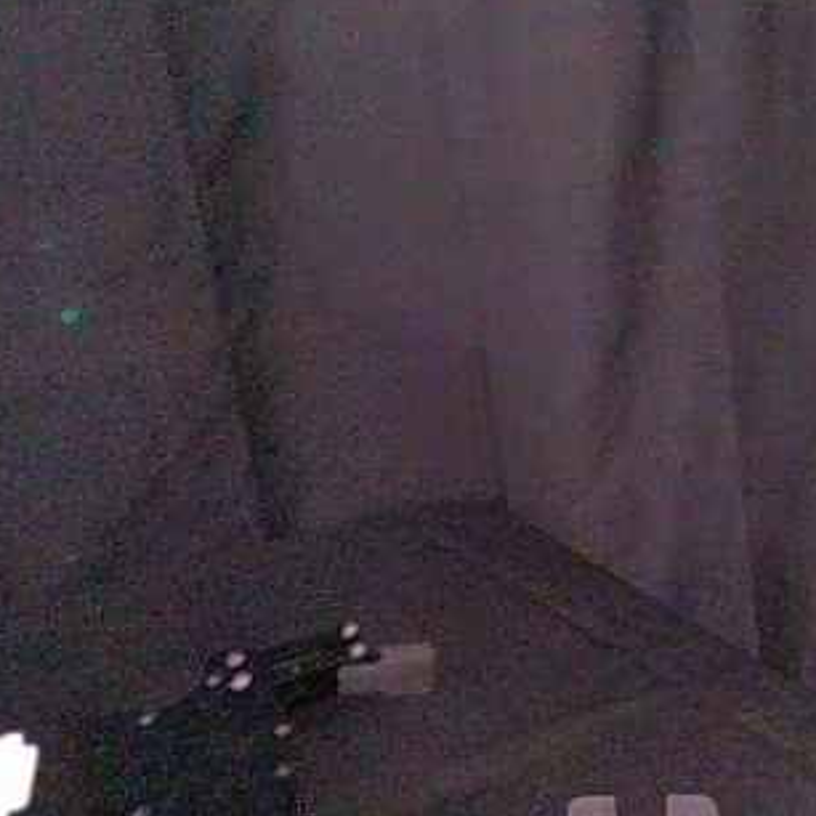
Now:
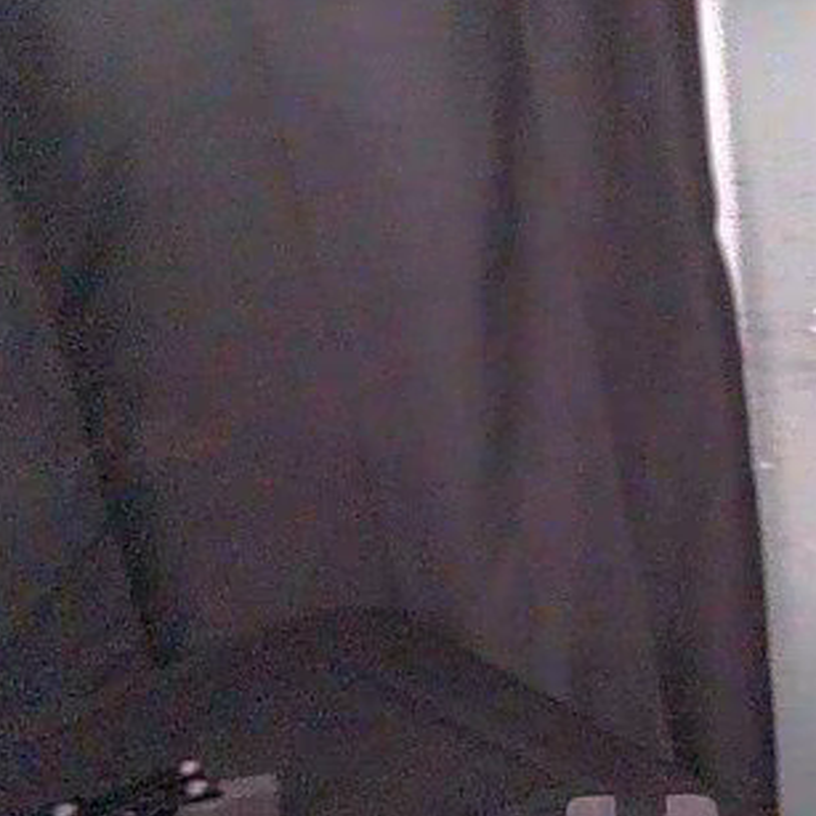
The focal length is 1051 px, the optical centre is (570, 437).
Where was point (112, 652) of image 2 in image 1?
[228, 522]
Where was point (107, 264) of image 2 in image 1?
[247, 136]
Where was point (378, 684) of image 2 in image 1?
[488, 575]
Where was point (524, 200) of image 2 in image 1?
[665, 99]
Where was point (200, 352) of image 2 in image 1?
[331, 232]
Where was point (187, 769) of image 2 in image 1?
[348, 631]
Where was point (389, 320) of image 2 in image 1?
[518, 214]
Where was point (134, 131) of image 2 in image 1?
[282, 1]
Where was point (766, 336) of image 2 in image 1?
out of view
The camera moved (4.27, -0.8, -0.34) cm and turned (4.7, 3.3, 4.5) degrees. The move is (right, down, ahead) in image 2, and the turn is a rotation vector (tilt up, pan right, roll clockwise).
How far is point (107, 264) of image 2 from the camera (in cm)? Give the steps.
Same point in image 1: (247, 136)
Lens distortion: small
Without the rotation = (247, 136) rotated by (-4.7, -3.3, -4.5) degrees = (167, 251)
Shift in x = 167 - 107 = 60 px
Pixels from centre = 167 - 570 = -403 px
Depth = (focal length * move right - pixels from centre * move ahead) / shift = (1051 * 4.27 - (-403) * (-0.34)) / 60 = (4487.77 - 137.02) / 60 = 4350.75 / 60 = 72.5 cm
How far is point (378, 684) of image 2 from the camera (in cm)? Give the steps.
Same point in image 1: (488, 575)
Lens distortion: small
Without the rotation = (488, 575) rotated by (-4.7, -3.3, -4.5) degrees = (440, 673)
Shift in x = 440 - 378 = 62 px
Pixels from centre = 440 - 570 = -130 px
Depth = (focal length * move right - pixels from centre * move ahead) / shift = (1051 * 4.27 - (-130) * (-0.34)) / 62 = (4487.77 - 44.2) / 62 = 4443.57 / 62 = 71.7 cm
